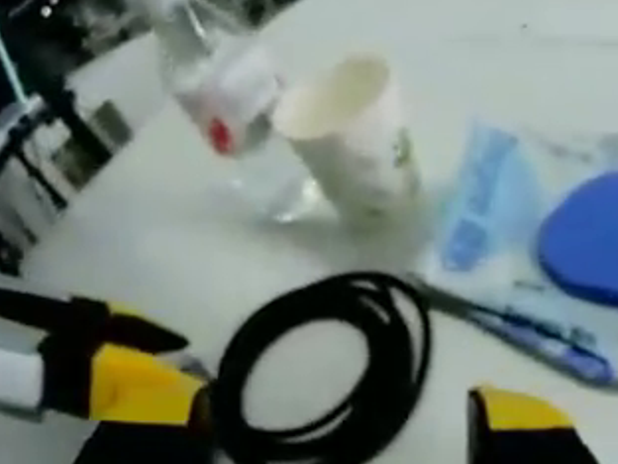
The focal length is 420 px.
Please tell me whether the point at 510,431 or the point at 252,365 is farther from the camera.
point at 252,365
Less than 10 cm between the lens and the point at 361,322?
No
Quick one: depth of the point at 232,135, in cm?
23.0
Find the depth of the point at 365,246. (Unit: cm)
23.7
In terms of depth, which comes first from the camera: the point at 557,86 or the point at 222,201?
point at 557,86
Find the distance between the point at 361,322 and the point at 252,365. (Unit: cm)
6.3
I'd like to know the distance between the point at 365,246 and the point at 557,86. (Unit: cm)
18.4
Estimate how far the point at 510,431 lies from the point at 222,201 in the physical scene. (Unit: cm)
29.9
